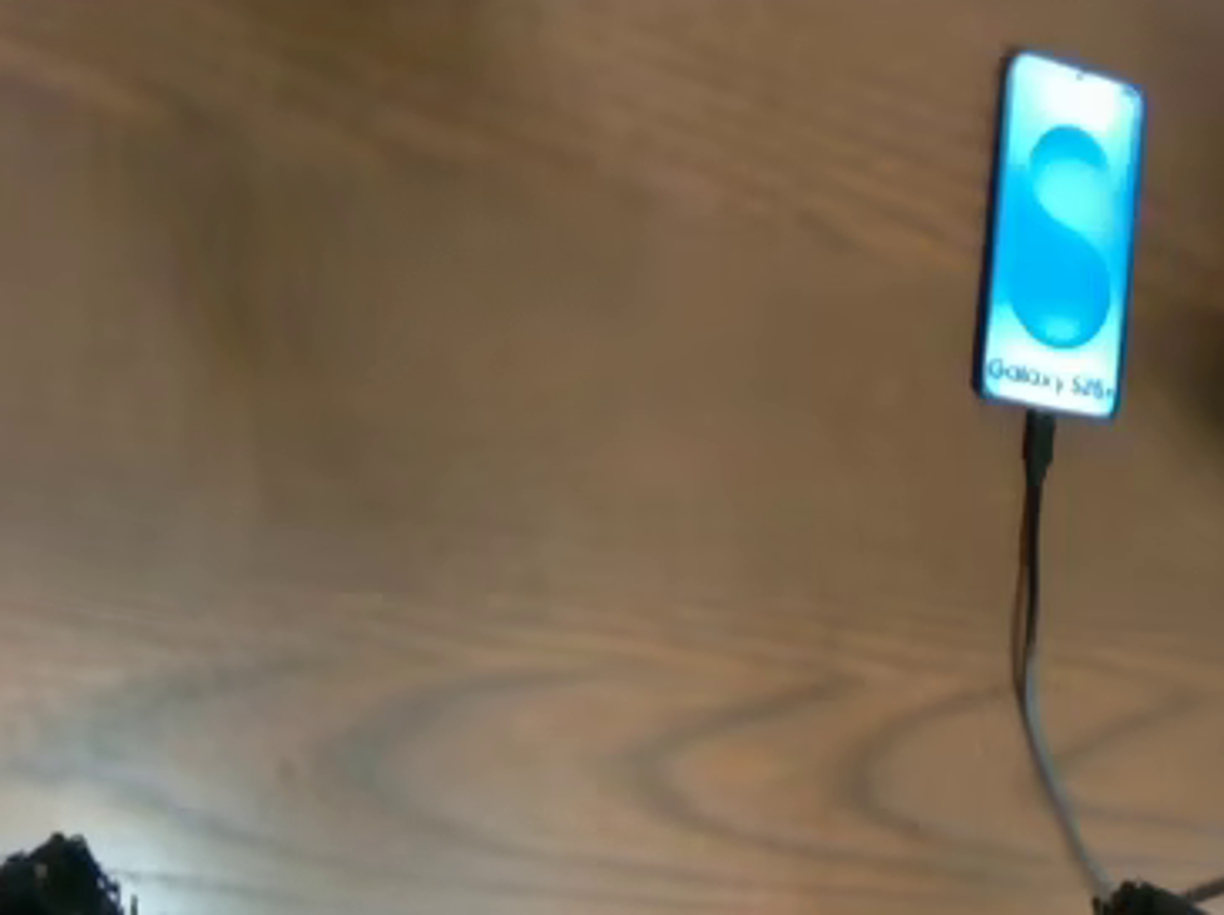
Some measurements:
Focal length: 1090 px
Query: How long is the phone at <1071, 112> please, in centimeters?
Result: 15.6 centimeters.
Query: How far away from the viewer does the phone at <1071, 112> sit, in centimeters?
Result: 49.2 centimeters.
